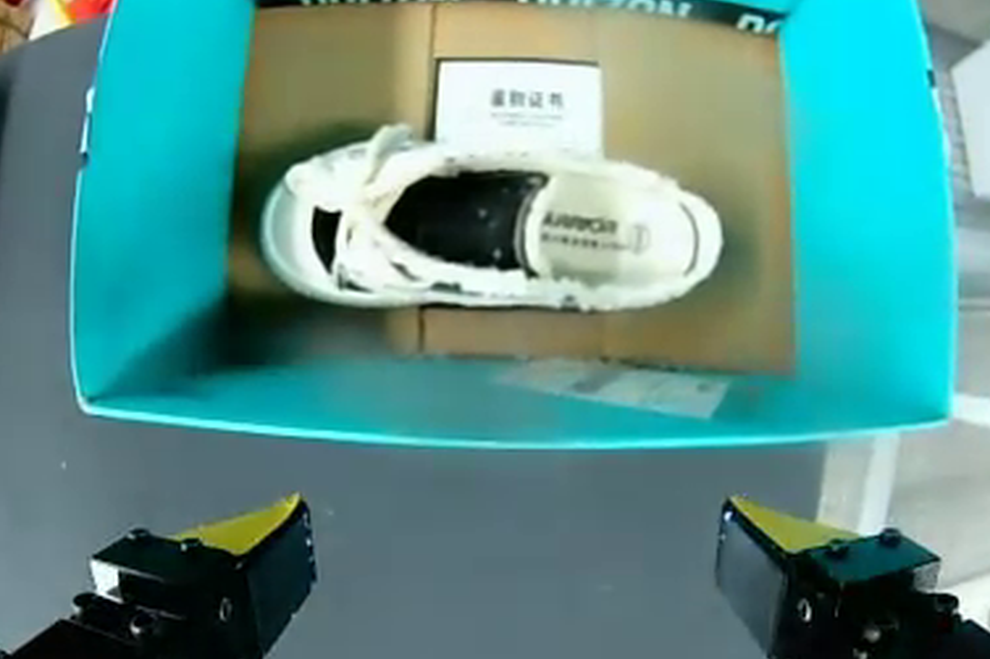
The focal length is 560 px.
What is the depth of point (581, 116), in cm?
34.4
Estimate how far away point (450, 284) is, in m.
0.263
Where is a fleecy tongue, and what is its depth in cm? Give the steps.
Location: (589, 229)
Endpoints: (523, 231), (694, 231)
Size in pixels = 694 - 523 = 171 px
Physical size ~ 9.6 cm
Distance = focal length * physical size / size in pixels = 560 * 9.6 / 171 = 31.4 cm
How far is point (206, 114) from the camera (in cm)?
29.3
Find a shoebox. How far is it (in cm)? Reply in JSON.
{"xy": [287, 22], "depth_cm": 33.5}
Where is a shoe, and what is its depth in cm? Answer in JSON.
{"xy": [392, 219], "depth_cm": 28.5}
